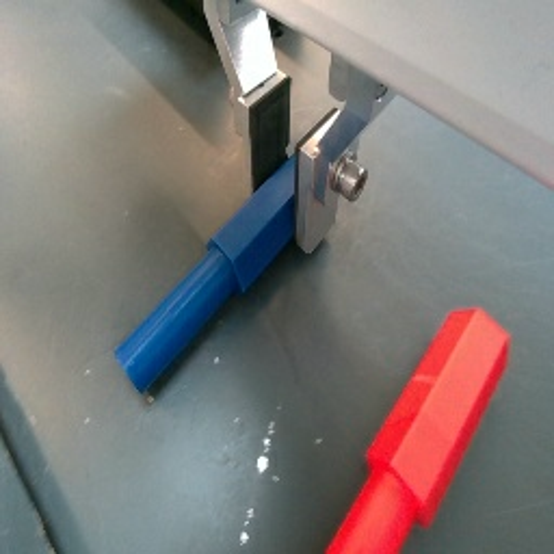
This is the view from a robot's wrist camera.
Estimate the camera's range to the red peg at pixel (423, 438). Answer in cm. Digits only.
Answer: 10.0
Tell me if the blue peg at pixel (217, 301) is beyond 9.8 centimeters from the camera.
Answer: Yes.
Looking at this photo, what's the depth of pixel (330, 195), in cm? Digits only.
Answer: 13.6
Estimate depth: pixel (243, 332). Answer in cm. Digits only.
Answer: 13.4
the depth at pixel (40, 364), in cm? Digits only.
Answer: 12.6
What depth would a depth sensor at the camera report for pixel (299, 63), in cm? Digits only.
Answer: 20.3
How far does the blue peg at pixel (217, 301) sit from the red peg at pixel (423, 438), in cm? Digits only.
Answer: 7.6
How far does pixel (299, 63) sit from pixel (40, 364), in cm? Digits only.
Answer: 17.8
